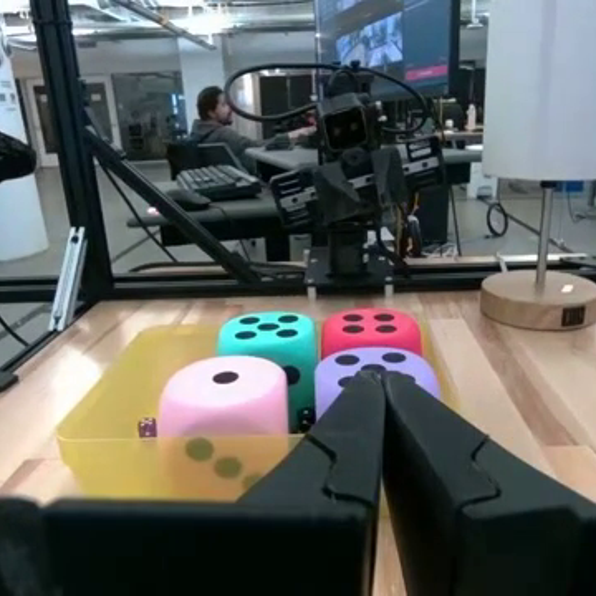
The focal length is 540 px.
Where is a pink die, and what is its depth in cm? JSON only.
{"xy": [222, 399], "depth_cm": 33.0}
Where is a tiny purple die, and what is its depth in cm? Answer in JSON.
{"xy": [363, 358], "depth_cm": 37.4}
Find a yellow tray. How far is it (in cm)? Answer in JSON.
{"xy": [126, 466], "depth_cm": 32.5}
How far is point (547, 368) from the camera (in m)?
0.531
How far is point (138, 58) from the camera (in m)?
4.294
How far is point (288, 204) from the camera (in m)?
0.588
